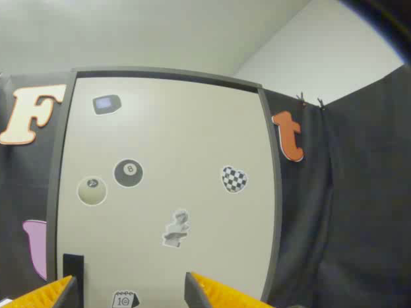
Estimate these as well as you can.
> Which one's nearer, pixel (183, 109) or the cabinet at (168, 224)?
the cabinet at (168, 224)
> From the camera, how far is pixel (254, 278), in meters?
approximately 0.298 meters
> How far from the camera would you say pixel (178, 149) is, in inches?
approximately 12.5 inches
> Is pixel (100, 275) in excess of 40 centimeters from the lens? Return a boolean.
false
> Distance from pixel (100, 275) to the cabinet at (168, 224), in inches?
approximately 5.0 inches
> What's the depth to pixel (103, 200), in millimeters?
approximately 256 millimeters
